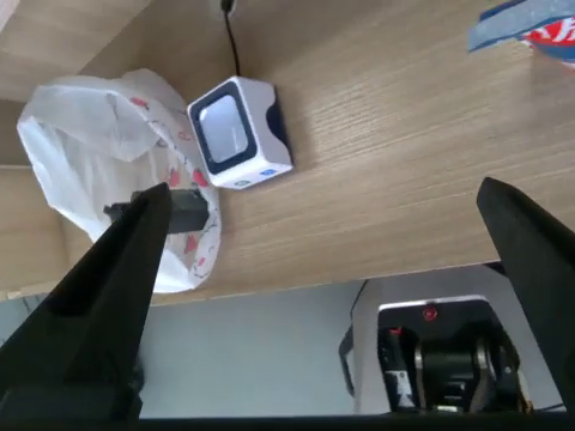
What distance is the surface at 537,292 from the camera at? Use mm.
Looks like 96 mm.
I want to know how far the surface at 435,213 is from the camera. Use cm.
Close to 37.6 cm.
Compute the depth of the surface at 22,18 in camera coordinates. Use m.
The surface at 22,18 sits about 0.590 m away.
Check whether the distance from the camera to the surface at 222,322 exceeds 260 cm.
nope
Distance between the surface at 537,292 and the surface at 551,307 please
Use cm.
It comes to 0.6 cm.
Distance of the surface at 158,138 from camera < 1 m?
yep
